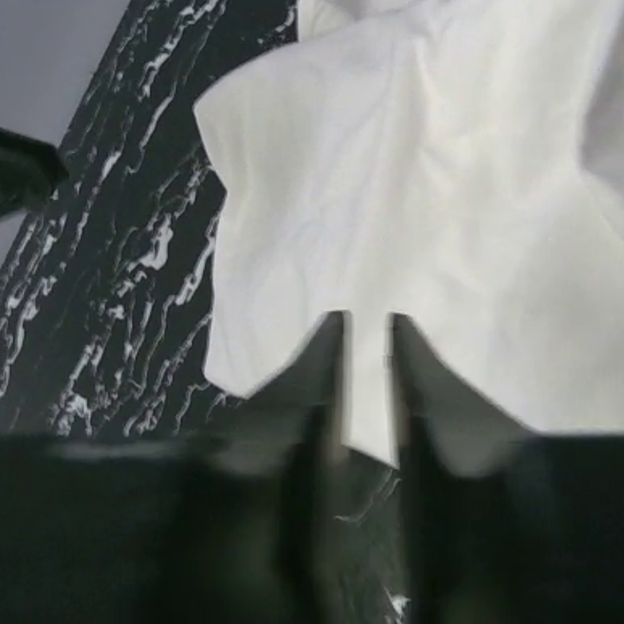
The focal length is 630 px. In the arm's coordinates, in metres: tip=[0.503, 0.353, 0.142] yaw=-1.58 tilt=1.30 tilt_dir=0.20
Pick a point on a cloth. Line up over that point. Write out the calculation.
Cloth: pixel (566, 128)
Going straight down, the gripper lands at: (519, 370)
Error right in the image ≈ 0.032 m
Error up in the image ≈ 0.070 m
Image right, in the arm's axes = (cos(yaw), sin(yaw)) = (cos(-1.58), sin(-1.58)) = (-0.009, -1.000)
Image up, in the arm's axes = (-sin(yaw), cos(yaw)) = (1.000, -0.009)
Move = error right × image right + error up × image up = 0.032 × (-0.009, -1.000) + 0.070 × (1.000, -0.009) = (0.070, -0.033) m
Goal = tip + move = (0.503, 0.353) + (0.070, -0.033) = (0.573, 0.320) m
Distance to move = √(0.070² + (-0.033)²) = 0.077 m
Lined up before the move (within 0.02 m)? 0.077 ≥ 0.02, so no
